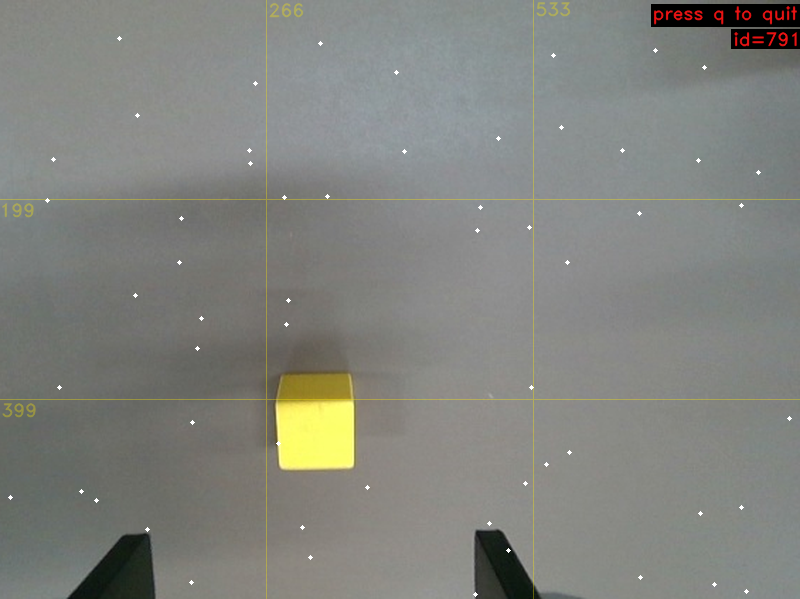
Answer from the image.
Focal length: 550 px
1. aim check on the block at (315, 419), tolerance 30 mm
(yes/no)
yes
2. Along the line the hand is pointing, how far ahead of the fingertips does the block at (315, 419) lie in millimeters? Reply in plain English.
Approx. 183 mm.
